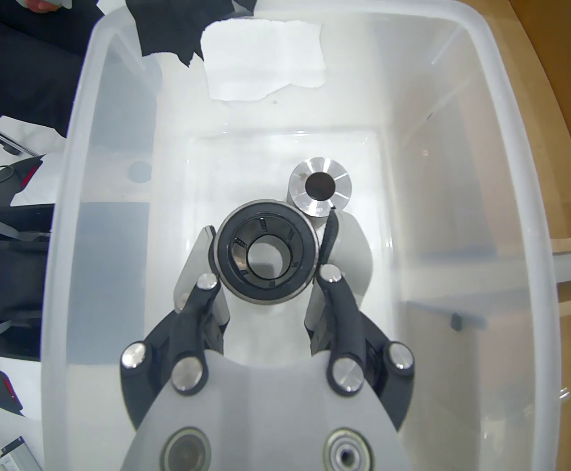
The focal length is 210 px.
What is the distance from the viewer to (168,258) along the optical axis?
17.0 cm

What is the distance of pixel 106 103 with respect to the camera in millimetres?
97

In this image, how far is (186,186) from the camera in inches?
7.11

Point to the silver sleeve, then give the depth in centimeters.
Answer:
(319, 187), 12.8 centimeters

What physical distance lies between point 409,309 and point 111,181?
20.3 centimetres

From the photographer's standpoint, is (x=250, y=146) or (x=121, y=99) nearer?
(x=121, y=99)

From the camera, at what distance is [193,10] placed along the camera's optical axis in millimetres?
98

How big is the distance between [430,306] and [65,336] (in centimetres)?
18.6

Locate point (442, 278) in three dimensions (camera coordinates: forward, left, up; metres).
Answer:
(0.120, -0.097, -0.032)

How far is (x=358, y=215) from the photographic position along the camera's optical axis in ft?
0.574

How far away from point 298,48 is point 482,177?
11.8cm

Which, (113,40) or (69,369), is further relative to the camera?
(113,40)

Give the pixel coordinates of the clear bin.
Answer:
(513, 187)

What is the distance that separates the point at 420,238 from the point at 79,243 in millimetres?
185

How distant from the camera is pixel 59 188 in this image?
0.260ft

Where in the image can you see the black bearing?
(266, 268)

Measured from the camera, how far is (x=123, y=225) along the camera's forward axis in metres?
0.114

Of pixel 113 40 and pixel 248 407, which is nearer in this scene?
pixel 248 407

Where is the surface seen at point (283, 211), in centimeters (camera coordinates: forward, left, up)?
(10.8, -0.2, 0.7)

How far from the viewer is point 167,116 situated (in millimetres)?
168
